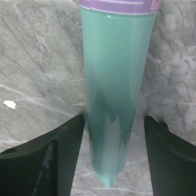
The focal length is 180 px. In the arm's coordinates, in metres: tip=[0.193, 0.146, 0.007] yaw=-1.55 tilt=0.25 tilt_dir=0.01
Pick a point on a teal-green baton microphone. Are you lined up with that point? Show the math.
Teal-green baton microphone: at (114, 81)
Spot straight below the gripper: (112, 119)
Error right in the image ≈ 0.003 m
Error up in the image ≈ 0.053 m
Image right, in the arm's axes = (cos(yaw), sin(yaw)) = (cos(-1.55), sin(-1.55)) = (0.021, -1.000)
Image up, in the arm's axes = (-sin(yaw), cos(yaw)) = (1.000, 0.021)
Move = error right · image right + error up · image up = 0.003 · (0.021, -1.000) + 0.053 · (1.000, 0.021) = (0.053, -0.002) m
Target = tip + move = (0.193, 0.146) + (0.053, -0.002) = (0.246, 0.144) m
Length of the move = √(0.053² + (-0.002)²) = 0.053 m
Lined up (within 0.02 m)? 0.053 ≥ 0.02, so no
